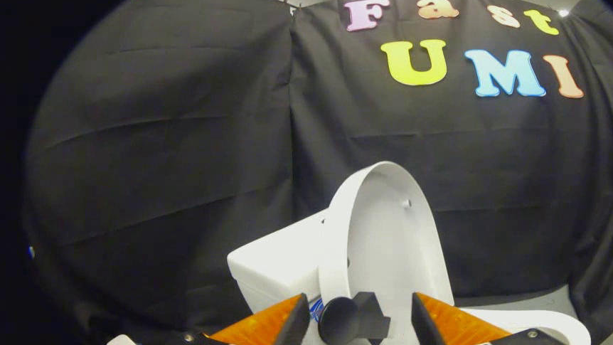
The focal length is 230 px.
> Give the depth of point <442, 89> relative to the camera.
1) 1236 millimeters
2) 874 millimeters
2
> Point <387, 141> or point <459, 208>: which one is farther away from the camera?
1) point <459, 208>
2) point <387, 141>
2
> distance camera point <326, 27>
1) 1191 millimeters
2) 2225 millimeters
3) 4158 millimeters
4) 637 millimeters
1
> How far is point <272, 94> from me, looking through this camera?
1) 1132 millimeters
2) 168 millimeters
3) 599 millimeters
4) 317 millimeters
1
